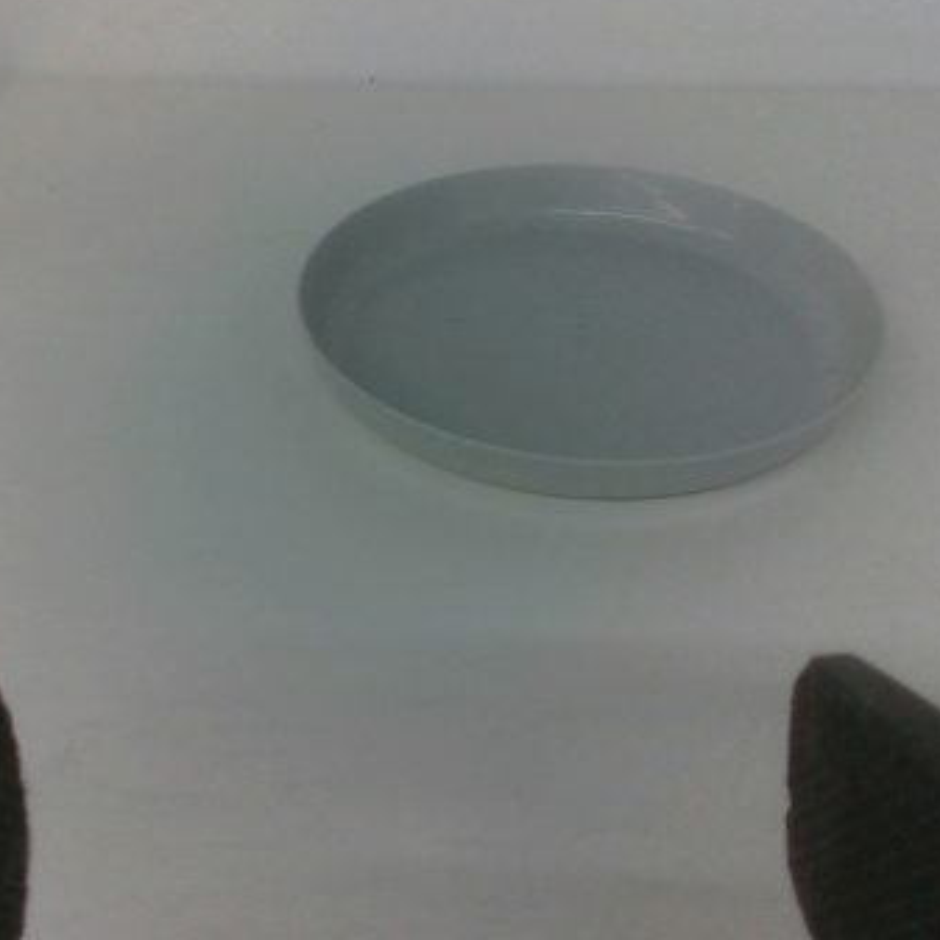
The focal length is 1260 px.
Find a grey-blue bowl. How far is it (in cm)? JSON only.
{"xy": [589, 327], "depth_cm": 42.3}
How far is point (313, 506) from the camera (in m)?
0.350
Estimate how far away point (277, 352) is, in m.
0.414
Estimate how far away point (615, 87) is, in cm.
59.5
